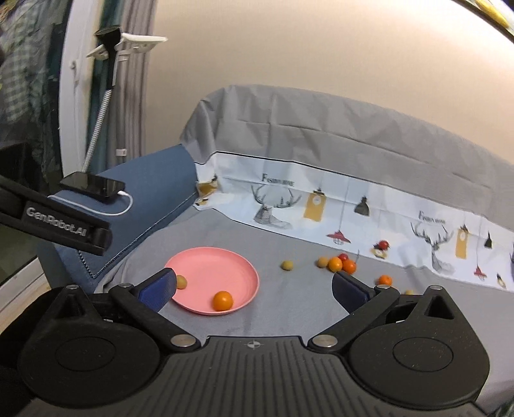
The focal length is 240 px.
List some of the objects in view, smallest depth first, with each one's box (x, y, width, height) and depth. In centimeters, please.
orange fruit: [212, 291, 22, 20]; 41.7 cm
black smartphone: [59, 172, 66, 30]; 43.3 cm
pink plate: [165, 247, 94, 68]; 51.5 cm
orange fruit: [377, 275, 15, 11]; 52.9 cm
orange fruit: [342, 259, 15, 16]; 56.7 cm
orange fruit: [328, 257, 14, 16]; 57.4 cm
blue cushion: [55, 145, 142, 148]; 61.5 cm
red fruit: [377, 240, 13, 11]; 67.9 cm
gray curtain: [106, 0, 51, 168]; 97.8 cm

